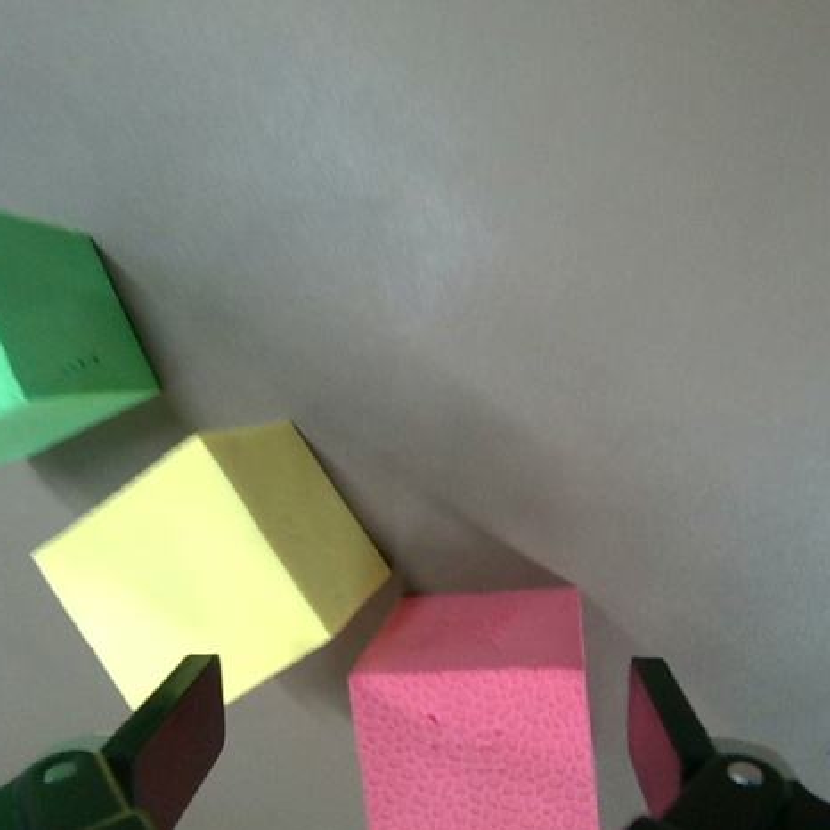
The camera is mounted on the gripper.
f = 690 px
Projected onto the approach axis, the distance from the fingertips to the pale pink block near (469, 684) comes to 0.2 inches.
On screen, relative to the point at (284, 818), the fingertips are higher.
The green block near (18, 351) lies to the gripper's left.
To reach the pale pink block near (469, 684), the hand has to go right.
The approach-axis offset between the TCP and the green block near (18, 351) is 1.0 inches.
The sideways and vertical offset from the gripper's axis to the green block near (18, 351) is 4.3 inches left and 3.2 inches up.
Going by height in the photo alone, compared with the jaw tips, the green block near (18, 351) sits higher.
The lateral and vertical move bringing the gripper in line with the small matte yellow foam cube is 2.0 inches left and 1.2 inches up.
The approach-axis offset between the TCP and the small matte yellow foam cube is 0.5 inches.
